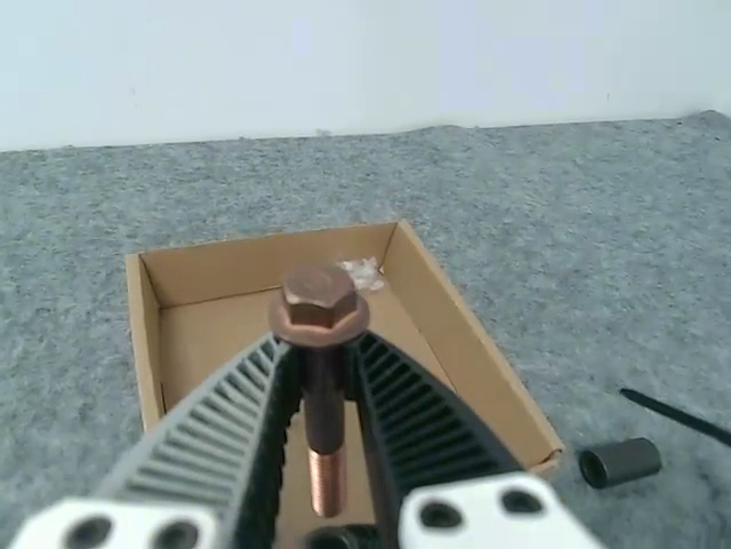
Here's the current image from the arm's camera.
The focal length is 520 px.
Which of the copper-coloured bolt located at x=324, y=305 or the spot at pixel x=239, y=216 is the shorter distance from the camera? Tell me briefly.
The copper-coloured bolt located at x=324, y=305 is the nearer one.
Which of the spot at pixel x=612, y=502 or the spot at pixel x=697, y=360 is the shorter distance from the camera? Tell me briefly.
The spot at pixel x=612, y=502 is the nearer one.
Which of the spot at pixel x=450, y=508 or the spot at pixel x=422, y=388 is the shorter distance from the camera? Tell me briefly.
The spot at pixel x=450, y=508 is the nearer one.
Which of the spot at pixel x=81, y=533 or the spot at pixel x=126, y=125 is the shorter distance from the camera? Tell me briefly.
The spot at pixel x=81, y=533 is the nearer one.
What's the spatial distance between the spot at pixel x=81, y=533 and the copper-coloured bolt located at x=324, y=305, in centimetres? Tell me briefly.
Roughly 5.5 cm.
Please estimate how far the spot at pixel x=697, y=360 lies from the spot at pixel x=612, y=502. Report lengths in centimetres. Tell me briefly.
Straight line: 16.1 cm.
